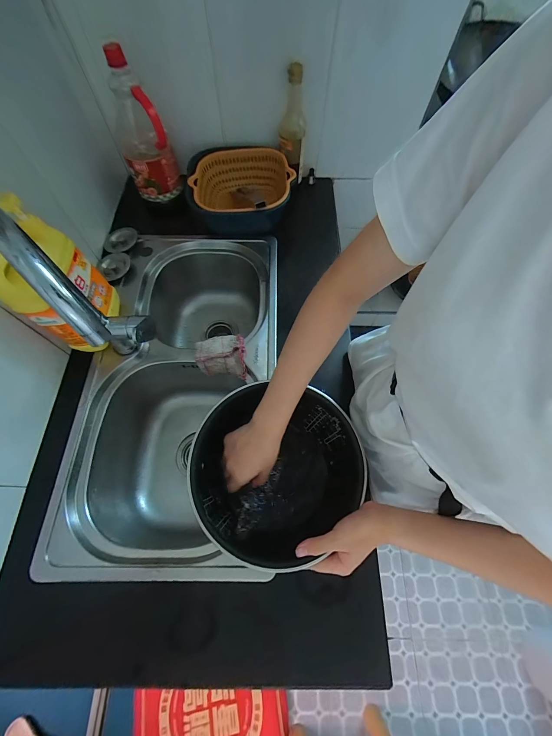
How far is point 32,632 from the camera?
42.9 cm

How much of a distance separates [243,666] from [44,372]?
0.553 metres

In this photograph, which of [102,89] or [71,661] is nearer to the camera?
[71,661]

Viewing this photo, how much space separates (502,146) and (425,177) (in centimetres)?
5.5

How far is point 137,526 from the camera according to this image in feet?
1.857

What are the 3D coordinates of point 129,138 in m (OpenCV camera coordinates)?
(-0.304, -0.478, 0.600)

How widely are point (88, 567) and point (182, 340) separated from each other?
0.525 metres

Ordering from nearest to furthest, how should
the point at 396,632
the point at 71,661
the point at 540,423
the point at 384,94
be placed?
the point at 540,423 < the point at 71,661 < the point at 384,94 < the point at 396,632

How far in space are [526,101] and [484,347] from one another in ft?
0.467

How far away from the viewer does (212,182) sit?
0.740 metres

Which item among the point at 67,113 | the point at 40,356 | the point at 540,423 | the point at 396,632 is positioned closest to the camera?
the point at 540,423

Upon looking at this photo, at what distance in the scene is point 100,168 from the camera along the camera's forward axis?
73.3cm

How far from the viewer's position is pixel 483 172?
0.626ft

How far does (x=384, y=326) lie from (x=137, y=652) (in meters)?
0.626

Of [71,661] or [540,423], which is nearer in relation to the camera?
[540,423]

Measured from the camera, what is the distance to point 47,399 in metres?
0.516

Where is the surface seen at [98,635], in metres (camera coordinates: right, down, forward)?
(-0.259, 0.389, 0.419)

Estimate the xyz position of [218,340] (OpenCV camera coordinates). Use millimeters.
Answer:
(-123, -58, 614)

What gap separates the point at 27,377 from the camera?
48.7cm

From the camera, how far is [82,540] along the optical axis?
0.456 metres

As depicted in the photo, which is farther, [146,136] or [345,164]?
[345,164]

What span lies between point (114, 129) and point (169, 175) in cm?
14.4

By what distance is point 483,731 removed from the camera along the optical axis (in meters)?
0.913
